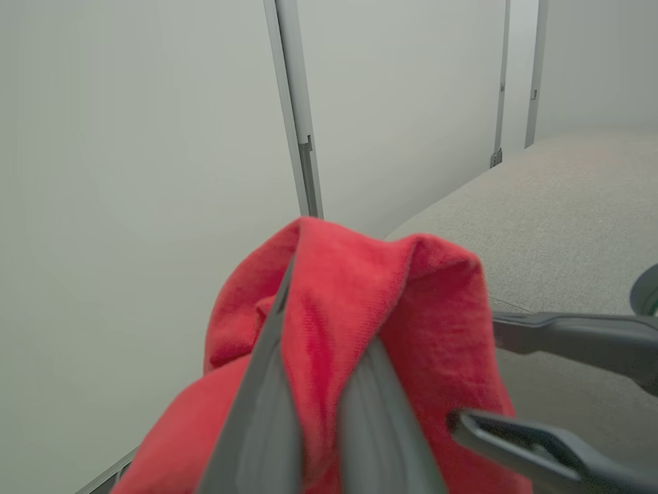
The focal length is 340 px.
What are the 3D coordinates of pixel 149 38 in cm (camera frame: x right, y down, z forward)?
(-25.6, -29.7, 45.5)

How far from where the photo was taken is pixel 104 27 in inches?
16.36

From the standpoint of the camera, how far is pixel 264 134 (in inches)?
24.86

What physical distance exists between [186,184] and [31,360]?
33.1cm

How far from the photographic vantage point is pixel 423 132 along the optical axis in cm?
102.3

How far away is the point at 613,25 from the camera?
920 millimetres

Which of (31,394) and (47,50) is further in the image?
(31,394)

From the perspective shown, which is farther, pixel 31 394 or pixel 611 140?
pixel 611 140

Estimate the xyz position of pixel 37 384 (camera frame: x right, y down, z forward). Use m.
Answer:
(-0.415, 0.196, 0.462)

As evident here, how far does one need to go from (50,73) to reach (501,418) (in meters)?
0.56

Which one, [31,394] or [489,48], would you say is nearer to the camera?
[31,394]

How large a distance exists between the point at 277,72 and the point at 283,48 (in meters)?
0.05

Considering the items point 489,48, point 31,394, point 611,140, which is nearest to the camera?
point 31,394

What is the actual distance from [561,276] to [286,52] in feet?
1.93

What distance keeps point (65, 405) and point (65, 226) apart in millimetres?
278

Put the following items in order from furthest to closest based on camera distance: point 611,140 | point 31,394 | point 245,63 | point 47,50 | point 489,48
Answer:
point 489,48 → point 611,140 → point 245,63 → point 31,394 → point 47,50

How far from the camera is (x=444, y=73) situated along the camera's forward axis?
1021mm

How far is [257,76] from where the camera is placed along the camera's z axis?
0.59 metres

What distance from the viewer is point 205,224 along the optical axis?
0.59m

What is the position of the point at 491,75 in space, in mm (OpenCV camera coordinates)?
(622, -658, 1257)

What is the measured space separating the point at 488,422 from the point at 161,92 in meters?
0.57

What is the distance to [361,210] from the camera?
909 mm

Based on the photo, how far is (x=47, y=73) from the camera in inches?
15.25
